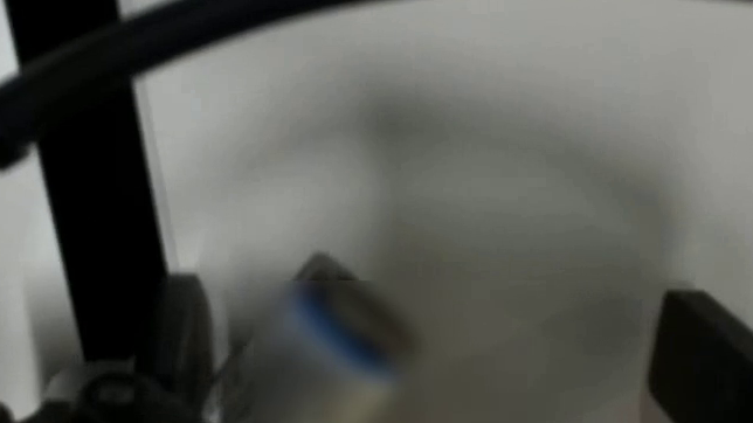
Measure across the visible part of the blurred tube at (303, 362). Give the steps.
Real size ~ 3.1 cm
Edges: (255, 326), (377, 419)
Size in pixels = sqrt((377 - 255)**2 + (419 - 326)**2) = 153 px
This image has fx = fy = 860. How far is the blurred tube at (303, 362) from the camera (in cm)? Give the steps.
Depth = focal length * real size / size in pixels = 860 * 3.1 / 153 = 17.4 cm
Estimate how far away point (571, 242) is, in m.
0.161
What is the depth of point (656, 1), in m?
0.148
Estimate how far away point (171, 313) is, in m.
0.141
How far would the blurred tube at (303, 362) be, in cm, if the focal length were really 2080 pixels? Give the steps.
Depth = focal length * real size / size in pixels = 2080 * 3.1 / 153 = 42.1 cm
